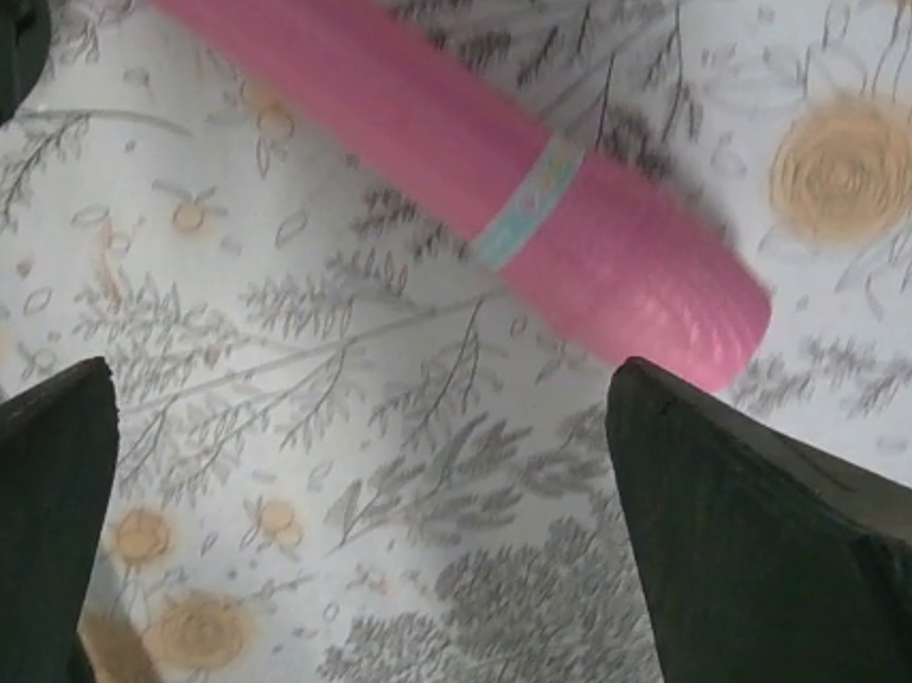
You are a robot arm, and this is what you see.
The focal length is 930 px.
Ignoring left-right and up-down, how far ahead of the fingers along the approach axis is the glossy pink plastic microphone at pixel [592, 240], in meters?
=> About 0.060 metres.
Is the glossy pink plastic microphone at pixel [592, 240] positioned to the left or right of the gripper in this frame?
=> Right.
